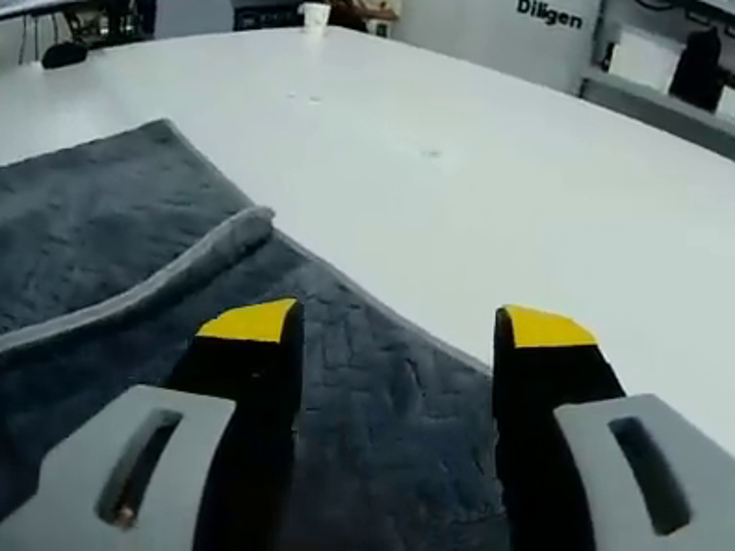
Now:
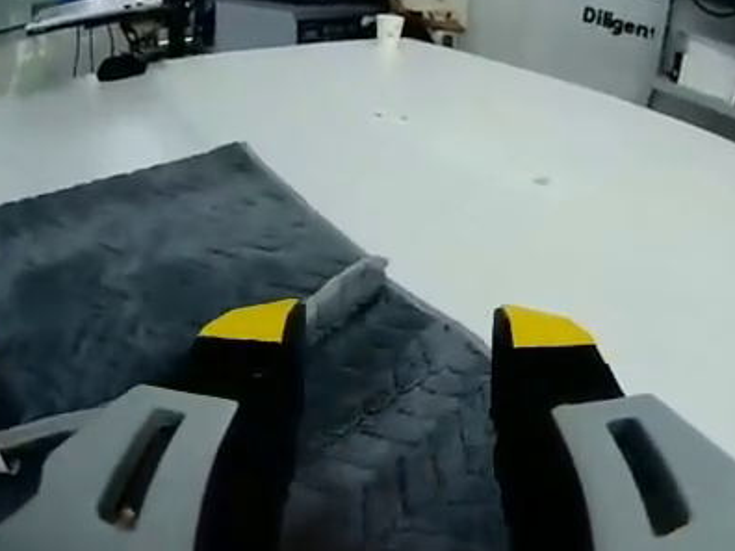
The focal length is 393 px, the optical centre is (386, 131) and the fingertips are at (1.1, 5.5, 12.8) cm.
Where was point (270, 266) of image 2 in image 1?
[181, 217]
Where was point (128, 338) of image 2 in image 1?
[67, 275]
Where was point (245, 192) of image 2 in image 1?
[166, 160]
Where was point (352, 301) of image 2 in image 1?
[241, 243]
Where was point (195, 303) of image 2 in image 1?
[120, 246]
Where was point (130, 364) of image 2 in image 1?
[68, 294]
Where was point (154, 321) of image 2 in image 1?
[88, 261]
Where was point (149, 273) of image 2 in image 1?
[85, 225]
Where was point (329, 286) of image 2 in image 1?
[220, 229]
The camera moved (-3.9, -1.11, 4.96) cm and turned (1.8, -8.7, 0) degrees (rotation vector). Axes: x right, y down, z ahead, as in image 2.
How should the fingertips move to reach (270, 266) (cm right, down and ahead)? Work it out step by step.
Match in image 1: (181, 217)
Lens distortion: significant, but it mostly cancels in the depth
With the camera's turn undone = (181, 217) rotated by (-1.8, 8.7, 0) degrees = (251, 224)
Shift in y = 224 - 266 = -42 px
Pixels from centre = 224 - 131 = 93 px
Depth = (focal length * move down - pixels from centre * move ahead) / shift = (393 * (-1.11) - 93 * 4.96) / (-42) = (-436.23 - 461.28) / (-42) = -897.51 / (-42) = 21.4 cm
Right of the camera ~ -6.8 cm
Down from the camera ~ 7.9 cm
Offset = (right, down, depth) - fingertips = (-6.8, 7.9, 21.4) - (1.1, 5.5, 12.8) = (-7.9, 2.4, 8.6) cm
Between the fingers? no
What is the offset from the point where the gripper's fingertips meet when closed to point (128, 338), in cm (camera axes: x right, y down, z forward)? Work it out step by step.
Match in image 1: (67, 275)
Lens distortion: too large to triangulate
Depth ~ 14.9 cm
Right of the camera ~ -13.3 cm
Down from the camera ~ 10.7 cm
Offset = (right, down, depth) - fingertips = (-13.3, 10.7, 14.9) - (1.1, 5.5, 12.8) = (-14.4, 5.2, 2.1) cm
Between the fingers? no
